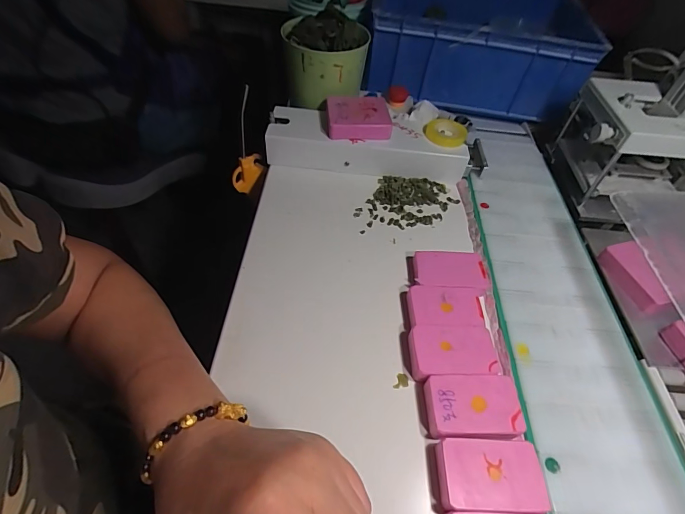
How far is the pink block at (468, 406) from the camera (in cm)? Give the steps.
Opposite edges: (425, 408), (521, 406)
Actual size parallel to the image plane ≈ 7.7 cm
Size in pixels = √((521 − 425)² + (408 − 406)²) = 96 px
Focal length ≈ 380 px
Distance = focal length × actual size / size in pixels = 380 × 7.7 / 96 = 30.5 cm
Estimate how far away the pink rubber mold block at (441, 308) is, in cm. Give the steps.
Opposite edges: (407, 306), (481, 306)
Actual size parallel to the image plane ≈ 7.2 cm
Size in pixels = 481 − 407 = 74 px
Distance = focal length × actual size / size in pixels = 380 × 7.2 / 74 = 37.0 cm
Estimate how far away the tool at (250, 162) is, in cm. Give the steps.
Opposite edges: (248, 86), (235, 189)
Actual size parallel to the image plane ≈ 13.6 cm
Size in pixels = √((248 − 235)² + (189 − 86)²) = 104 px
Distance = focal length × actual size / size in pixels = 380 × 13.6 / 104 = 49.7 cm
